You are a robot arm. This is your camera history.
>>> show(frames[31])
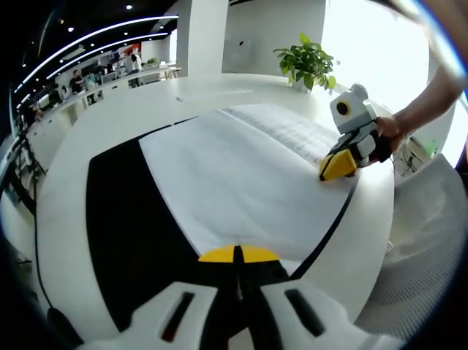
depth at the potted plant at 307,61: 0.600 m.
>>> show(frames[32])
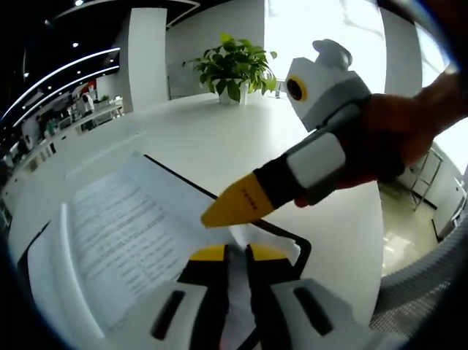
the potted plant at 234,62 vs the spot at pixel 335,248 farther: The potted plant at 234,62.
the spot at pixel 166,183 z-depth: 0.191 m.
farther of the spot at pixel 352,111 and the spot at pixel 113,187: The spot at pixel 113,187.
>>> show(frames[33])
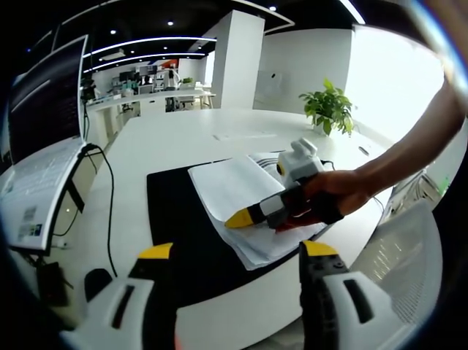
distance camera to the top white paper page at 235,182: 0.361 m.
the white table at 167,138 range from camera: 0.553 m.
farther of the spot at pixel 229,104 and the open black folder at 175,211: The spot at pixel 229,104.
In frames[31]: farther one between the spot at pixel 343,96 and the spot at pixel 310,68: The spot at pixel 310,68.
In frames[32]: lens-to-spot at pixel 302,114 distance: 0.132 m.
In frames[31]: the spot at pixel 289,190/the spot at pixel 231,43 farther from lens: The spot at pixel 231,43.
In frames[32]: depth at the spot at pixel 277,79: 1.890 m.
